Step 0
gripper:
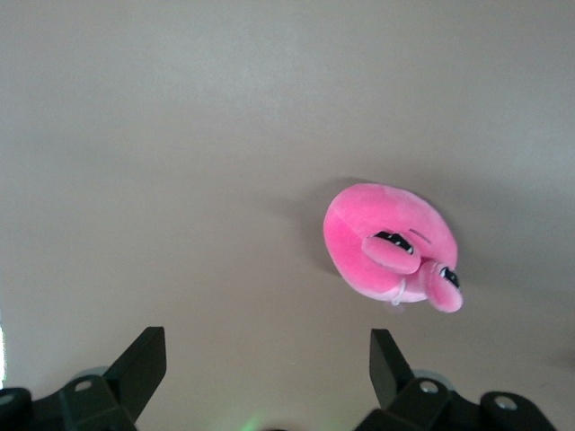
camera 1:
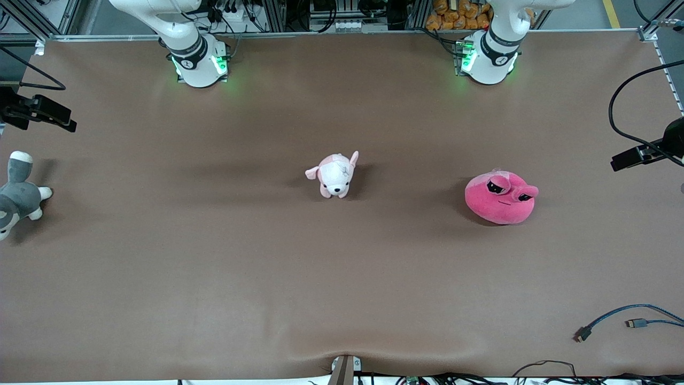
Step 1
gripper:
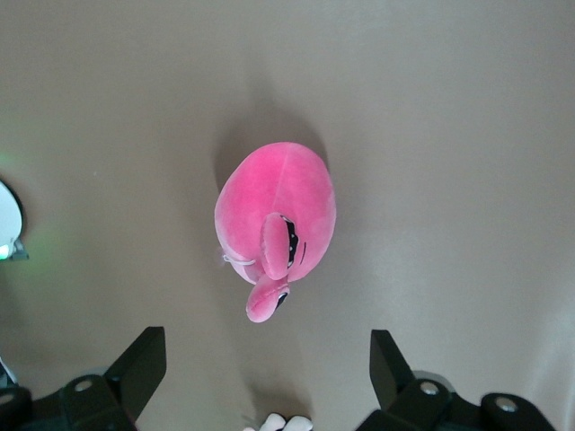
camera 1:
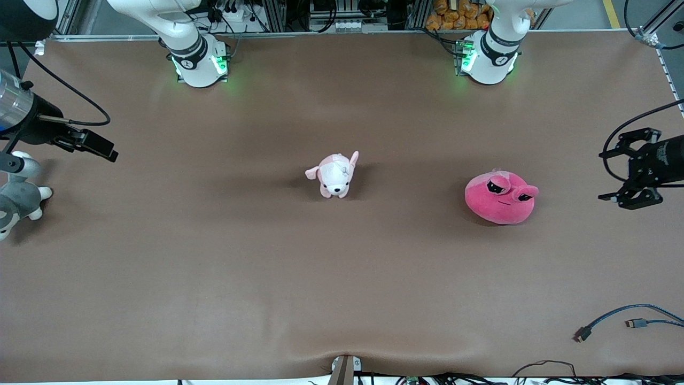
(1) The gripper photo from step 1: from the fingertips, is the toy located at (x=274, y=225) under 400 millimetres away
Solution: yes
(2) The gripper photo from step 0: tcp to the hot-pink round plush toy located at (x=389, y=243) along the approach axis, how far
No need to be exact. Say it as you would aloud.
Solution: two hundred five millimetres
